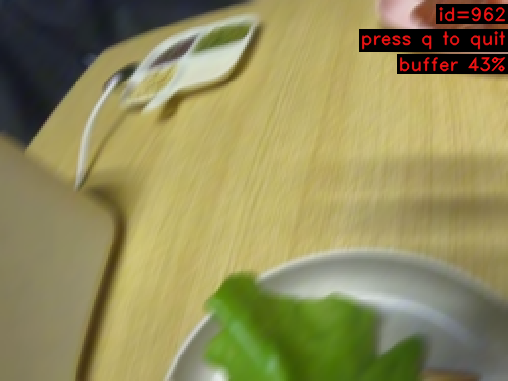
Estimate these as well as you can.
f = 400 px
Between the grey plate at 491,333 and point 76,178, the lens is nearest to the grey plate at 491,333.
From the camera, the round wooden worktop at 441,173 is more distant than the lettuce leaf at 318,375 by eleven centimetres.
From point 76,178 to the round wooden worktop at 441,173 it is thirty-six centimetres.
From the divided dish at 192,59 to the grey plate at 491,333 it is forty-three centimetres.
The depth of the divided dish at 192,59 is forty-five centimetres.
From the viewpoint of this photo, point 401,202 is twenty-four centimetres away.
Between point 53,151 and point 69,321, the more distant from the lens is point 53,151.
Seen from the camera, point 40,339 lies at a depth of twenty-three centimetres.
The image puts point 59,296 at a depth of twenty-five centimetres.
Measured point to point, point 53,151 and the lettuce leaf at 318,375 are fifty centimetres apart.
